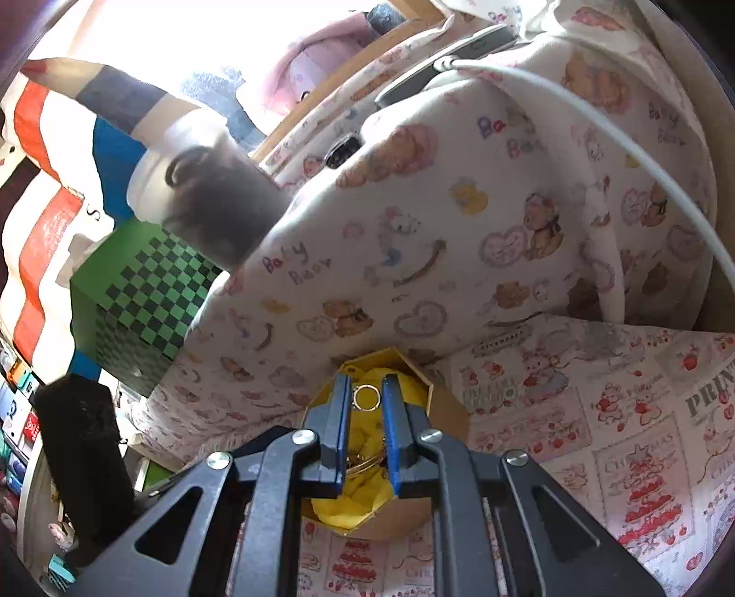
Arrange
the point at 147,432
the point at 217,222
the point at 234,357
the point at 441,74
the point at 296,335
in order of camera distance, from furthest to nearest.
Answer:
the point at 147,432
the point at 234,357
the point at 296,335
the point at 217,222
the point at 441,74

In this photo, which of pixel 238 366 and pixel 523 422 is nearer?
pixel 523 422

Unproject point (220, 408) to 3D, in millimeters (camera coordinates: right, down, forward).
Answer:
(-188, 127, 315)

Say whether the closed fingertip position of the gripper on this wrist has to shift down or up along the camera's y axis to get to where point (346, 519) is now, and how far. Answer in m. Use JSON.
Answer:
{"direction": "down", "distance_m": 0.079}

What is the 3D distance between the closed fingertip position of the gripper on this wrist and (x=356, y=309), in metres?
0.06

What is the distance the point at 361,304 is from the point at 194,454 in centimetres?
65.0

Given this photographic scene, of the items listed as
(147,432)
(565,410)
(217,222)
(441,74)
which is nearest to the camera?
(441,74)

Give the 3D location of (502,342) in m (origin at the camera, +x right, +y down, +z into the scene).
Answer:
(0.094, 0.023, 0.176)

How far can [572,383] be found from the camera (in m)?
0.12

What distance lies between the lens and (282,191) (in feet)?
0.61

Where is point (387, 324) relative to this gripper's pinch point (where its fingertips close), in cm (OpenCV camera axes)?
(1.4, -2.6, 5.8)

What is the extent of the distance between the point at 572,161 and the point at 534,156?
0.02m

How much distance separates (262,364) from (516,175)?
0.23 meters

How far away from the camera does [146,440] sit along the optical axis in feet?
1.71

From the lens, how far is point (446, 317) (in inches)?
7.01

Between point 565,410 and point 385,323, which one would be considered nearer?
point 565,410

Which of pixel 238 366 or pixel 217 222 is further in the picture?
pixel 238 366

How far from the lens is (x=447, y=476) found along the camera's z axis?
61mm

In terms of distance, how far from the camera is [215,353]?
0.23 meters

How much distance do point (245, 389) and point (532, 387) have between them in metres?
0.26

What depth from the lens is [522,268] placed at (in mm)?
142

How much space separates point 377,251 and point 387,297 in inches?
1.42

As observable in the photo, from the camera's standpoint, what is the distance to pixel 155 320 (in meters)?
0.21

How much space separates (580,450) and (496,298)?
0.345 feet

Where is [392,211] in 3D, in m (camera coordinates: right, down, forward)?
(0.013, -0.046, 0.124)

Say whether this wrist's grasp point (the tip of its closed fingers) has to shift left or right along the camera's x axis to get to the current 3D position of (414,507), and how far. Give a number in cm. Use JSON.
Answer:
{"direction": "right", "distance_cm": 2.3}

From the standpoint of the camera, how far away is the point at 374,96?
17.2 cm
